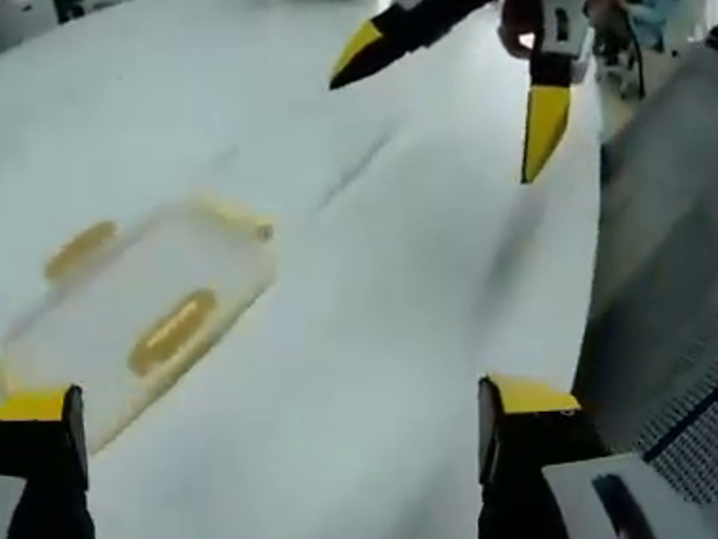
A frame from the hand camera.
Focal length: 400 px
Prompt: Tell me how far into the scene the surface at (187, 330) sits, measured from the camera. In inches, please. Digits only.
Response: 8

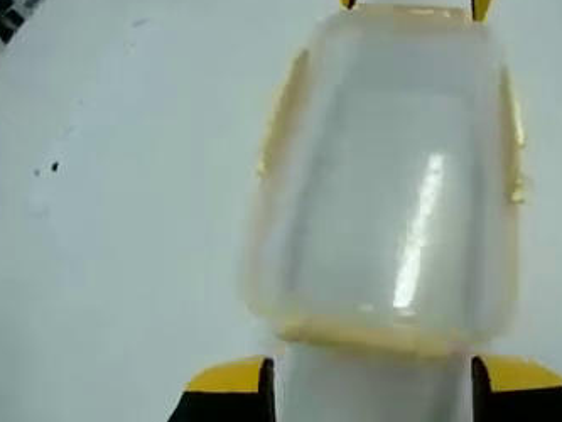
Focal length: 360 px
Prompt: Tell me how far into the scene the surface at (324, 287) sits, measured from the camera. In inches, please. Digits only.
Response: 8

